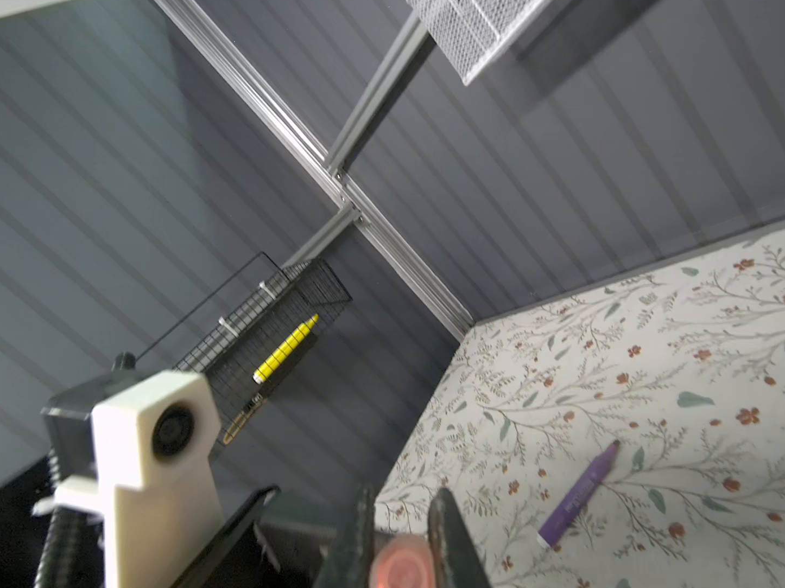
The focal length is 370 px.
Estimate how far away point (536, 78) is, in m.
0.49
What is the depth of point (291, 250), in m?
0.73
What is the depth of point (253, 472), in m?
0.60
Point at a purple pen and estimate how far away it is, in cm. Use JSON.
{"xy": [578, 494], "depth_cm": 35.6}
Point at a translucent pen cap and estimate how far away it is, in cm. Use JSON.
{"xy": [402, 586], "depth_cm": 6.3}
